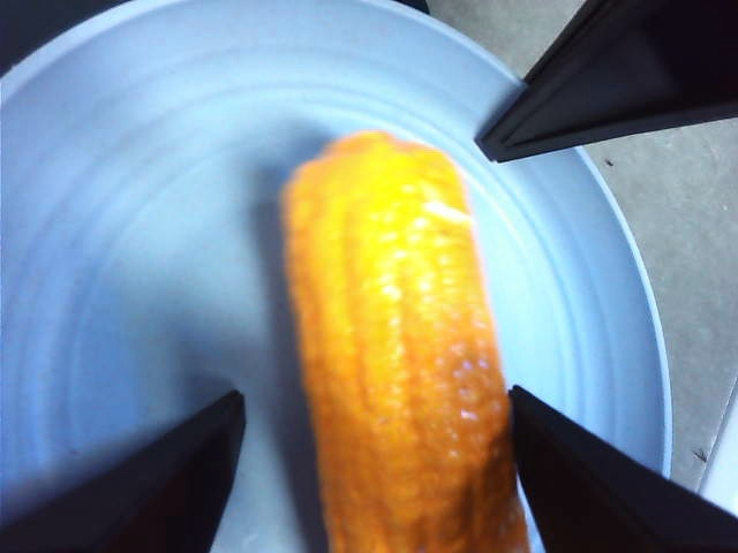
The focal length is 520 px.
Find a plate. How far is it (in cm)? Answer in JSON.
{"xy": [137, 232], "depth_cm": 13.4}
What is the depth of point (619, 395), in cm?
18.0
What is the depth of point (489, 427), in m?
0.11
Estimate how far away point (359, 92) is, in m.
0.16
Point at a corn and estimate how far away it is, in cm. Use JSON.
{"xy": [398, 380], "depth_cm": 10.4}
